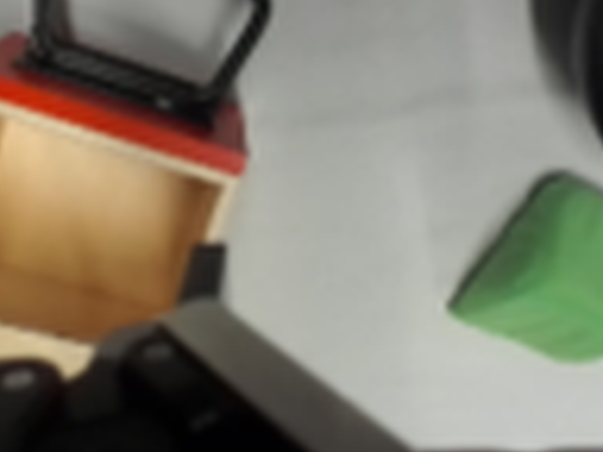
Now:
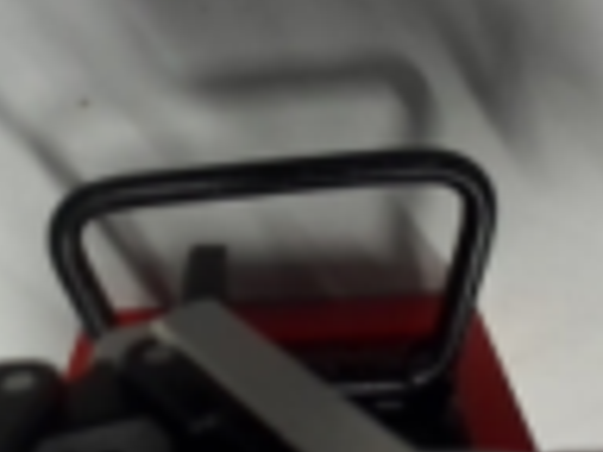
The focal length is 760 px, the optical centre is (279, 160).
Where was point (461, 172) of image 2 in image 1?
out of view
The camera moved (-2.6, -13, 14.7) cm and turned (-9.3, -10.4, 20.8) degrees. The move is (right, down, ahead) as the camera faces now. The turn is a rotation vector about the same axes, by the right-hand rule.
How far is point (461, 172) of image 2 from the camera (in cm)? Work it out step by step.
Same point in image 1: out of view, so can't triangulate
Depth by eye ≈ 16.9 cm
